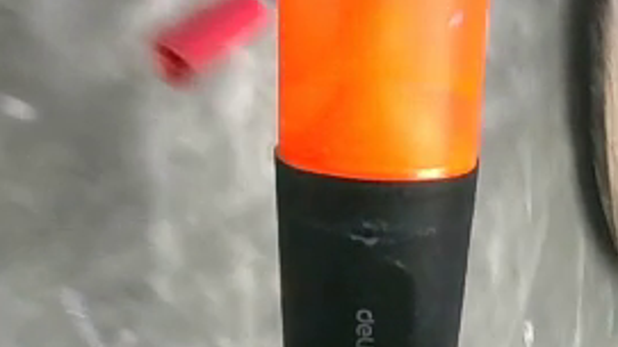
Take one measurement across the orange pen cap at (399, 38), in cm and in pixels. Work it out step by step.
True span ≈ 2.5 cm
Edges: (278, 35), (483, 41)
Apparent span = √((483 − 278)² + (41 − 35)²) = 205 px
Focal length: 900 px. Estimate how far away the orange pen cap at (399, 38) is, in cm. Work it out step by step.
Depth = focal length × true span ÷ apparent span = 900 × 2.5 ÷ 205 = 11.0 cm
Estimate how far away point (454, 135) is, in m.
0.115
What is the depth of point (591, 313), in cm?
43.4
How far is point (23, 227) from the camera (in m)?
0.198
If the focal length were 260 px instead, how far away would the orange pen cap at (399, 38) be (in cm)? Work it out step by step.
Depth = focal length × true span ÷ apparent span = 260 × 2.5 ÷ 205 = 3.2 cm
